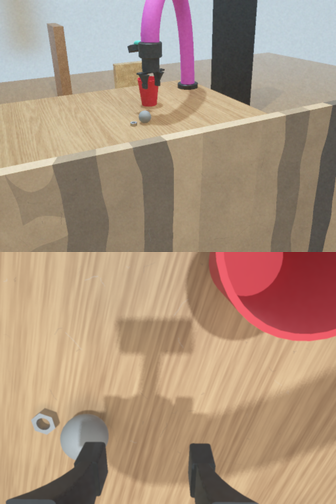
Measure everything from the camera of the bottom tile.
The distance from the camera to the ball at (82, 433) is 0.19 m.
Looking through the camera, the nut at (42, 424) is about 0.23 m away.
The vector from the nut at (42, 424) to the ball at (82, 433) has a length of 0.06 m.
